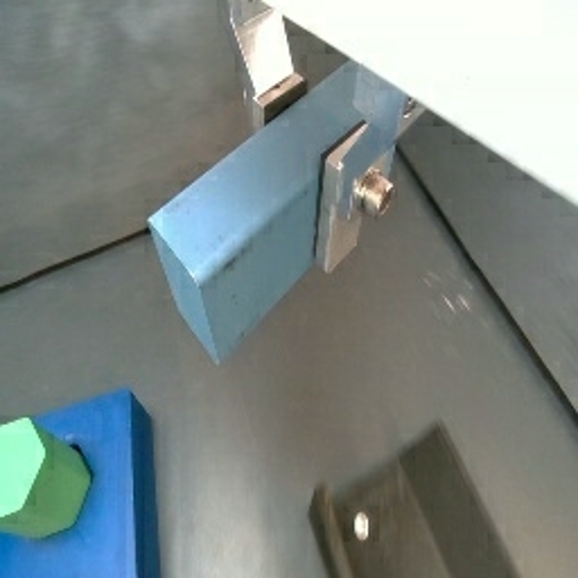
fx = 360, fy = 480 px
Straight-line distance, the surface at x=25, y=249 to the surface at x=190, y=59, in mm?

213

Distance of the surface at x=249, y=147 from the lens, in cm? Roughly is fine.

13

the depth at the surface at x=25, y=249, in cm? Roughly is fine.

34

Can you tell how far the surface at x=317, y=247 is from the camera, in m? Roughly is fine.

0.14

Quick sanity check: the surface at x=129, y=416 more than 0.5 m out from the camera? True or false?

False.

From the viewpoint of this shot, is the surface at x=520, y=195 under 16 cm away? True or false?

False.

